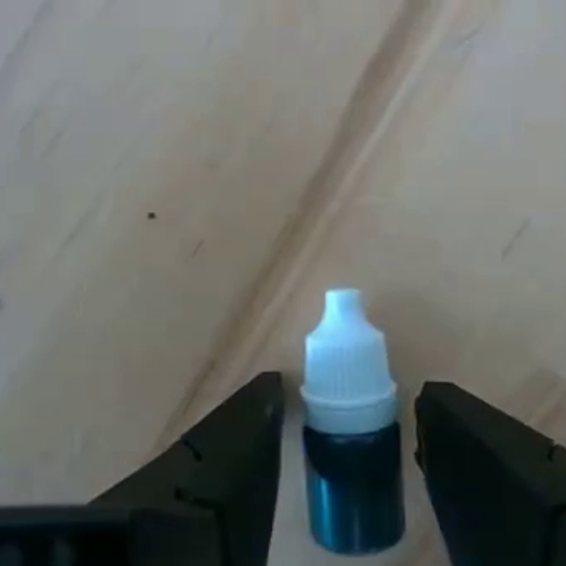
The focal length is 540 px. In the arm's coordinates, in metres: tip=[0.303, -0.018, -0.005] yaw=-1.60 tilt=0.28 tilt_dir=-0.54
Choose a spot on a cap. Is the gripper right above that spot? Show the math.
Cap: pixel (349, 387)
Spot straight below the gripper: (353, 397)
Error right in the picture ≈ -0.005 m
Error up in the picture ≈ 0.008 m
Picture right, in the arm's axes = (cos(yaw), sin(yaw)) = (cos(-1.60), sin(-1.60)) = (-0.029, -1.000)
Picture up, in the arm's axes = (-sin(yaw), cos(yaw)) = (1.000, -0.029)
Move = error right × picture right + error up × picture up = -0.005 × (-0.029, -1.000) + 0.008 × (1.000, -0.029) = (0.008, 0.005) m
Goal = tip + move = (0.303, -0.018) + (0.008, 0.005) = (0.311, -0.013) m
Distance to move = √(0.008² + 0.005²) = 0.009 m
Lined up (within 0.02 m)? 0.009 < 0.02, so yes
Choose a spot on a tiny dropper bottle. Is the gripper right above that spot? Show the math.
Tiny dropper bottle: pixel (352, 437)
Spot straight below the gripper: (353, 397)
Error right in the picture ≈ -0.005 m
Error up in the picture ≈ -0.001 m
Picture right, in the arm's axes = (cos(yaw), sin(yaw)) = (cos(-1.60), sin(-1.60)) = (-0.029, -1.000)
Picture up, in the arm's axes = (-sin(yaw), cos(yaw)) = (1.000, -0.029)
Move = error right × picture right + error up × picture up = -0.005 × (-0.029, -1.000) + (-0.001) × (1.000, -0.029) = (-0.001, 0.005) m
Goal = tip + move = (0.303, -0.018) + (-0.001, 0.005) = (0.302, -0.013) m
Distance to move = √((-0.001)² + 0.005²) = 0.005 m
Lined up (within 0.02 m)? 0.005 < 0.02, so yes
